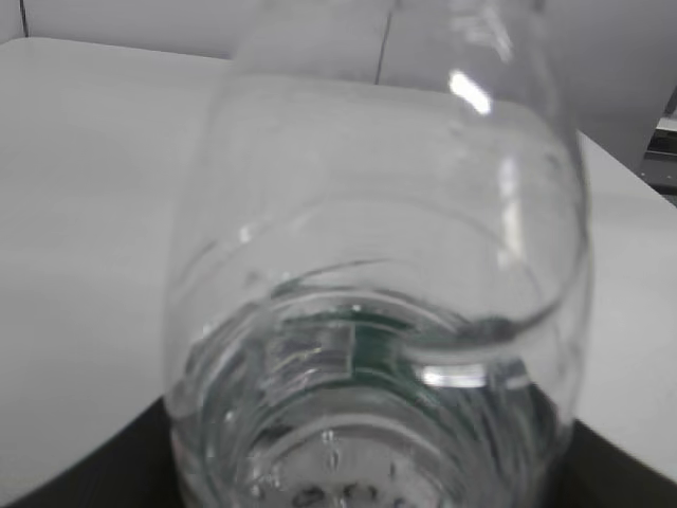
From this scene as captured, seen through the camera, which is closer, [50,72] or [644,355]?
[644,355]

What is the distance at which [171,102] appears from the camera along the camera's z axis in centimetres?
46.1

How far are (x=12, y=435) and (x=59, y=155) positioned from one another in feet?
0.750

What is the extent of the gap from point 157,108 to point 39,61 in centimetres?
15.5

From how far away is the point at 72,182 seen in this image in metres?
0.328

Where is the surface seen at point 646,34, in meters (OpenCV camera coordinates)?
(0.343, -0.225, 0.585)

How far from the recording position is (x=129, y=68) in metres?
0.522

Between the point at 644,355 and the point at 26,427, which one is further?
the point at 644,355

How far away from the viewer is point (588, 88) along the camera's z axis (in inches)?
24.61

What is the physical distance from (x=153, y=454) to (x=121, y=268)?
0.667 ft

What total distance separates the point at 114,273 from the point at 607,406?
235 mm

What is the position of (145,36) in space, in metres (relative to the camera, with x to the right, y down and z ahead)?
(-0.223, -0.231, 0.605)

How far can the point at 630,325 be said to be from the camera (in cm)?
27.4

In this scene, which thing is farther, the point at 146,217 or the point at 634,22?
the point at 634,22

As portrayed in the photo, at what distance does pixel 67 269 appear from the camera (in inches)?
10.13

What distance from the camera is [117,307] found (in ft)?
0.790

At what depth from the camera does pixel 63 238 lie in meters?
0.279

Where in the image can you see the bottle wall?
(381, 318)
